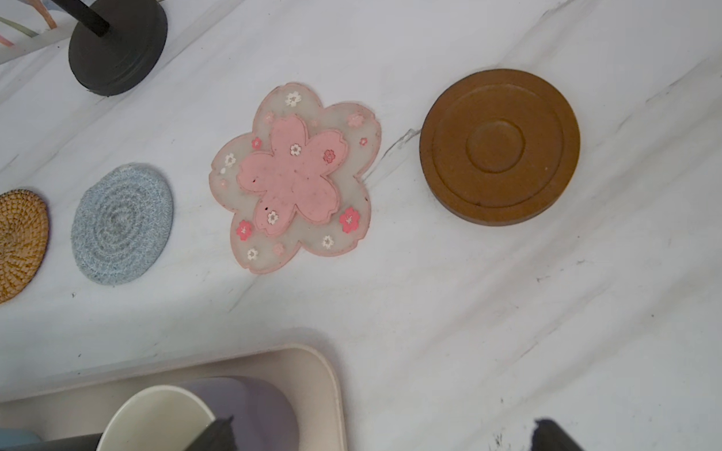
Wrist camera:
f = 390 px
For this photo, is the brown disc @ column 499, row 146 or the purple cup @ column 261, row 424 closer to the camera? purple cup
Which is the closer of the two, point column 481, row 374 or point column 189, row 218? point column 481, row 374
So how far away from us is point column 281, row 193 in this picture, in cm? 32.2
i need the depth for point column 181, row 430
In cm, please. 25.9
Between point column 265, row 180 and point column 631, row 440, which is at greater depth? point column 265, row 180
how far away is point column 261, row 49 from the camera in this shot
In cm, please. 36.6
